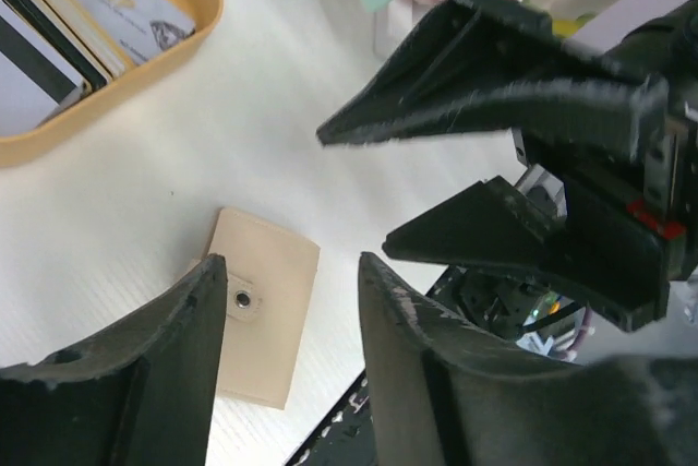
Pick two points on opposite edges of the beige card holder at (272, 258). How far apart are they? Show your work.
Real span ≈ 10.2 cm
Edge pixels: (231, 397), (271, 224)
Apparent span = √((271 − 231)² + (397 − 224)²) = 178 px
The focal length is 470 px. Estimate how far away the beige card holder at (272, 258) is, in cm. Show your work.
Distance from the camera = focal length × real span / apparent span = 470 × 10.2 / 178 = 26.9 cm
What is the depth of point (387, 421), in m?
0.11
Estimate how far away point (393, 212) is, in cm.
38.4
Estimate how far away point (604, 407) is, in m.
0.04
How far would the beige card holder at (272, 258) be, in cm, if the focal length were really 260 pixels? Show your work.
Distance from the camera = focal length × real span / apparent span = 260 × 10.2 / 178 = 14.9 cm
